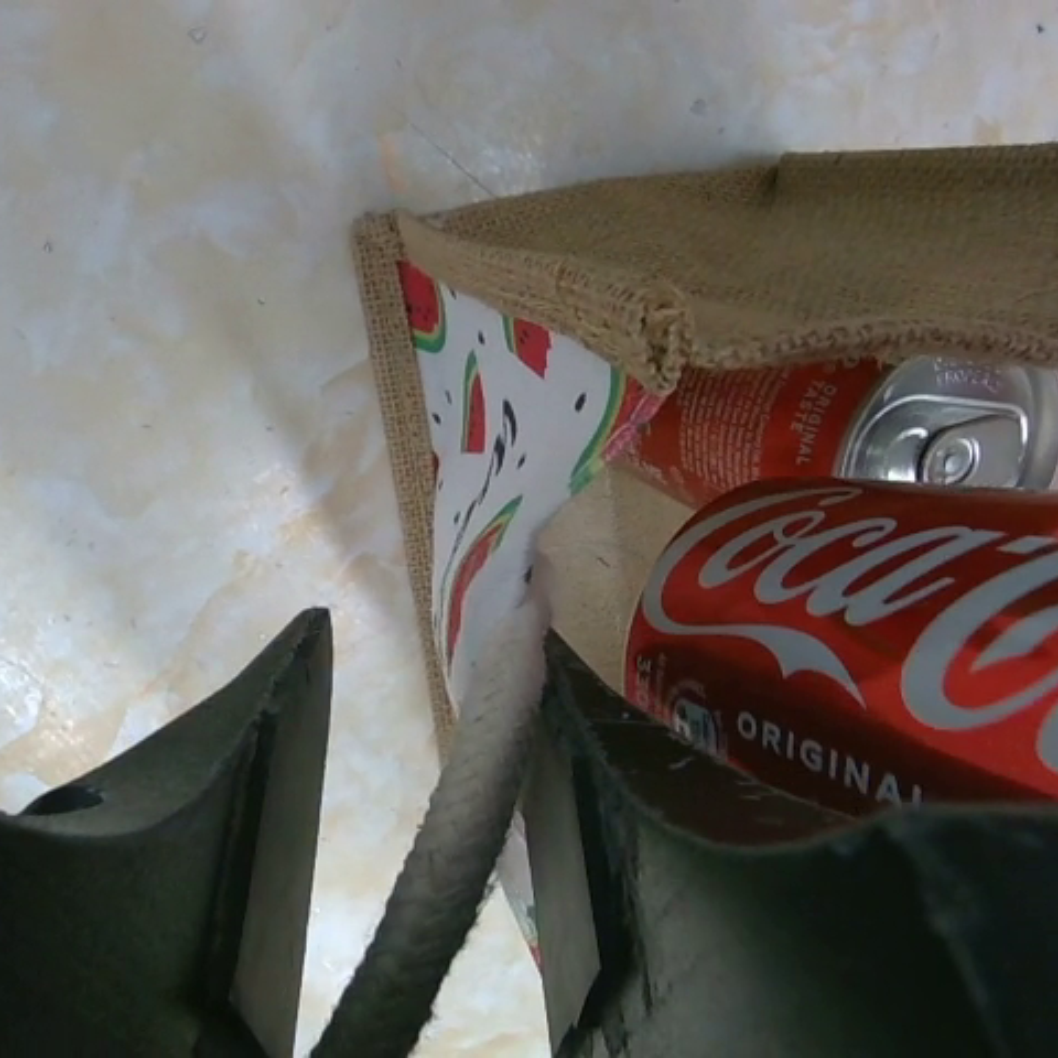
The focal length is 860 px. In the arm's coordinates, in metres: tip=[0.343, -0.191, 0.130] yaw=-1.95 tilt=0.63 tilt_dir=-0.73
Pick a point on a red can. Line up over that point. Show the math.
Red can: pixel (876, 644)
Where the gripper would land: (424, 640)
Error right in the picture ≈ 0.044 m
Error up in the picture ≈ 0.017 m
Picture right, in the arm's axes = (cos(yaw), sin(yaw)) = (cos(-1.95), sin(-1.95)) = (-0.370, -0.929)
Picture up, in the arm's axes = (-sin(yaw), cos(yaw)) = (0.929, -0.370)
Move = error right × picture right + error up × picture up = 0.044 × (-0.370, -0.929) + 0.017 × (0.929, -0.370) = (0.000, -0.047) m
Target = tip + move = (0.343, -0.191) + (0.000, -0.047) = (0.343, -0.238) m
Distance to move = √(0.000² + (-0.047)²) = 0.047 m
Already lined up (within 0.02 m)? 0.047 ≥ 0.02, so no
